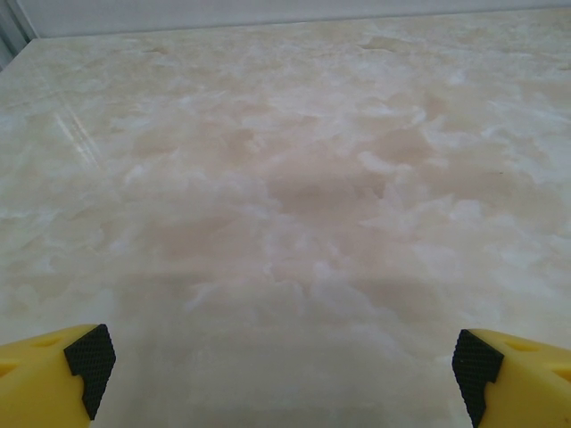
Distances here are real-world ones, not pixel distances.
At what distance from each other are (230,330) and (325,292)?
48mm

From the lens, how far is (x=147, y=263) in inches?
7.38

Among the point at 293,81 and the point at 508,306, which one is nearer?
the point at 508,306

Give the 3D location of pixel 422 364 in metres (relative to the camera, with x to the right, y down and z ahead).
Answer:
(0.060, 0.062, 0.147)

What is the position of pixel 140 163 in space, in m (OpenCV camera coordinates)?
(-0.095, -0.036, 0.238)

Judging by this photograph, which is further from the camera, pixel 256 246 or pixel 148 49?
pixel 148 49

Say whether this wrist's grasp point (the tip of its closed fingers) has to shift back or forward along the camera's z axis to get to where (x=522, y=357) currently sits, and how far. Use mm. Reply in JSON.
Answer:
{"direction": "back", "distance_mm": 21}

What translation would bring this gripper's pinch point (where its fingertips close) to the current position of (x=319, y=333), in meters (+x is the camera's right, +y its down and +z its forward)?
(0.017, 0.018, 0.065)

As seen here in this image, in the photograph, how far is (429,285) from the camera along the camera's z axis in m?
0.170

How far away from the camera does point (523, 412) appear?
69 millimetres

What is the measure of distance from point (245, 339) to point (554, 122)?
0.821 ft

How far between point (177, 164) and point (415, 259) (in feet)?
0.524

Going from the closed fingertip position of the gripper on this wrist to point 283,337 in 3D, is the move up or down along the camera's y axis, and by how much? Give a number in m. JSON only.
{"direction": "down", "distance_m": 0.020}

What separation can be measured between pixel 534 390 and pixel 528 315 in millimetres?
113

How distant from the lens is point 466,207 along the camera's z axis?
0.198m

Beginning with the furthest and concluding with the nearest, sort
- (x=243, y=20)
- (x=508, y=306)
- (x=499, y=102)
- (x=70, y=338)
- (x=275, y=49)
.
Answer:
(x=243, y=20), (x=275, y=49), (x=499, y=102), (x=508, y=306), (x=70, y=338)

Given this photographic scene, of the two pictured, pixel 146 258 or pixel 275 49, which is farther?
pixel 275 49

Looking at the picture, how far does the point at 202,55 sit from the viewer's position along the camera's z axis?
0.329 meters

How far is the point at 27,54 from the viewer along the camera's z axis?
35.6cm

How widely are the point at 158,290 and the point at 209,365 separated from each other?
48mm

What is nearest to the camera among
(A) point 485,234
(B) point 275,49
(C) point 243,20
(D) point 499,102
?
(A) point 485,234

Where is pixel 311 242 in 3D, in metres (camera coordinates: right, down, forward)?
(0.017, 0.014, 0.190)

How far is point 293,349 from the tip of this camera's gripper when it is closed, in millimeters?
66

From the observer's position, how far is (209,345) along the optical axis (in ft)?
0.518

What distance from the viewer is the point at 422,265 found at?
0.579 ft

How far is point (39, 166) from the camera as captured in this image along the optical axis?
0.244 metres

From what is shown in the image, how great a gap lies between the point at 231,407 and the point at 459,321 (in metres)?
0.107
